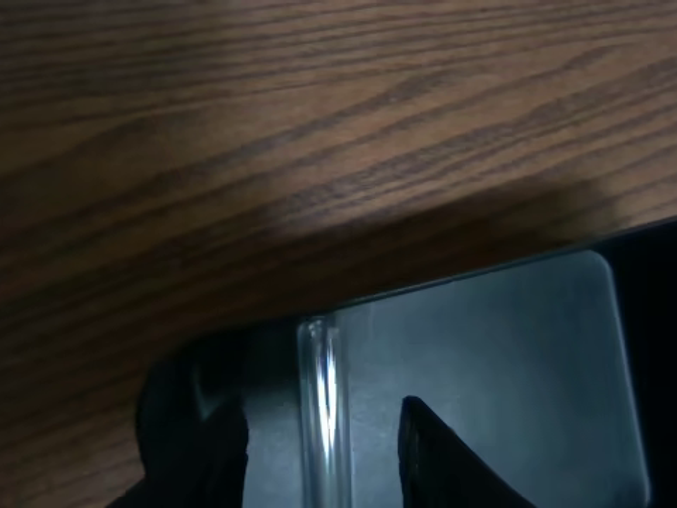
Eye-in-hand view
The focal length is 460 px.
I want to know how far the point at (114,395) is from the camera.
14.6 cm
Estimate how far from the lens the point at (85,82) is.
14.6 cm
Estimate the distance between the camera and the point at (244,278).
15.6 cm
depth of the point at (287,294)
15.9 cm
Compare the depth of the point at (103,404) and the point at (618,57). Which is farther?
the point at (618,57)
